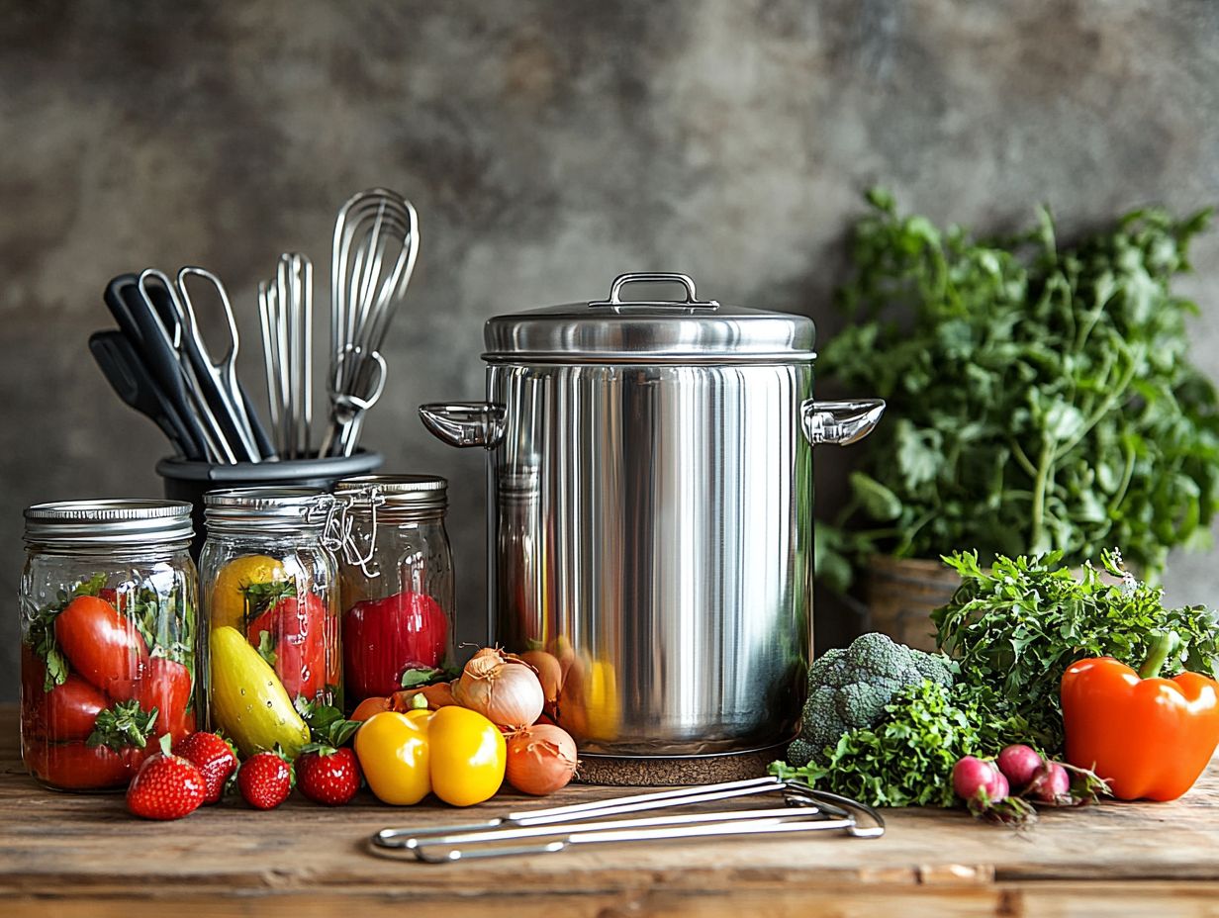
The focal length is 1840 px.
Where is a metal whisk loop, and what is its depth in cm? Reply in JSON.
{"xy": [366, 303], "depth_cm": 123.0}
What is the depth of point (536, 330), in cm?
96.0
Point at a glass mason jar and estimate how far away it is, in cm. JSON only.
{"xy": [106, 639], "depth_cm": 92.4}
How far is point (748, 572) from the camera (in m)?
0.971
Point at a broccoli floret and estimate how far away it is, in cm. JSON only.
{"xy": [858, 688], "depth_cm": 95.1}
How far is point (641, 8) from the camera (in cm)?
139.4
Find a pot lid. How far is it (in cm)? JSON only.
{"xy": [649, 329], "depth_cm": 94.5}
